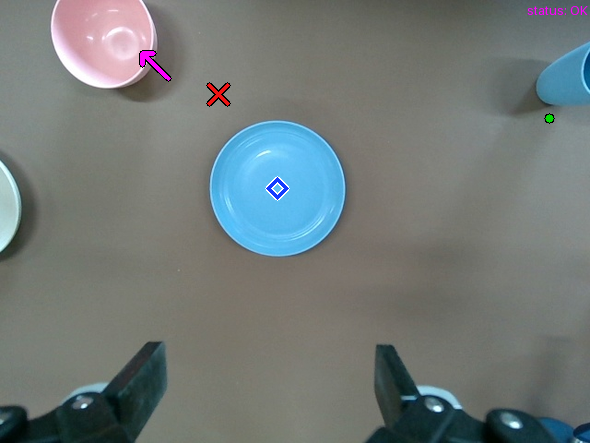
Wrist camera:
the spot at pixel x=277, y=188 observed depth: 54cm
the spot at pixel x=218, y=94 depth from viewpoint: 53cm
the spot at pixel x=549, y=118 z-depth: 52cm
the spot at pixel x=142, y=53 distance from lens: 50cm
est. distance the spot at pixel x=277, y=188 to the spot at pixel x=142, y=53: 27cm
